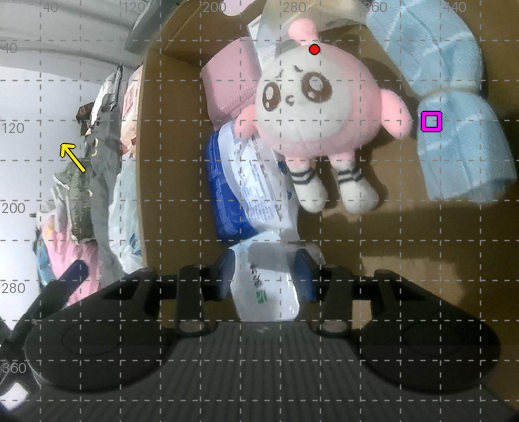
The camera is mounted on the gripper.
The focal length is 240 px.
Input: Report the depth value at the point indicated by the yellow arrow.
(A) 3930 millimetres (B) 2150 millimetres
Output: B
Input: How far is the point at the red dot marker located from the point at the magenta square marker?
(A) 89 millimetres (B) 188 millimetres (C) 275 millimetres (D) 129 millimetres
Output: A
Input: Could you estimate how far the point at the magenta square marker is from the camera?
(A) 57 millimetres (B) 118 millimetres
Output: B
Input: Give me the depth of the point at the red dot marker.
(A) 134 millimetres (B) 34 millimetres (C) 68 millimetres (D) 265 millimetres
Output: A
